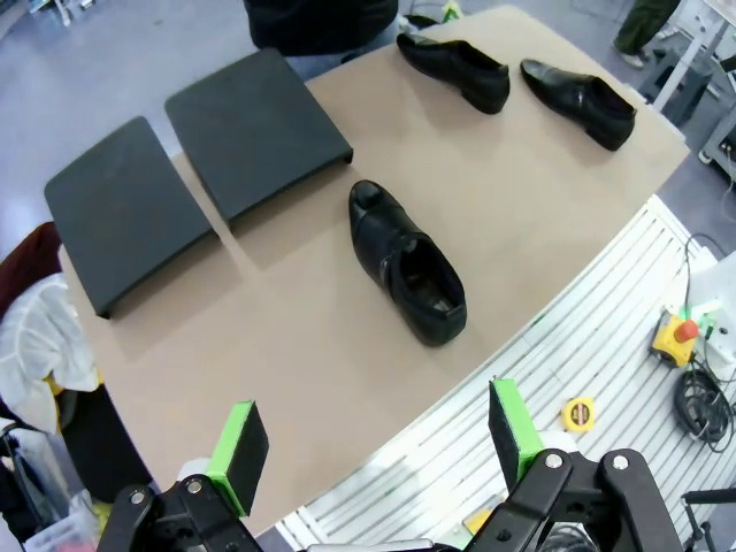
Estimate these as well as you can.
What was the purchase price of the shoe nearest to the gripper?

Cannot be determined from the photo.

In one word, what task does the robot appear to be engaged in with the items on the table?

Organising

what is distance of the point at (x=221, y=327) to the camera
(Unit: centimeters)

~56.5cm.

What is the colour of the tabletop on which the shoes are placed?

Light brown.

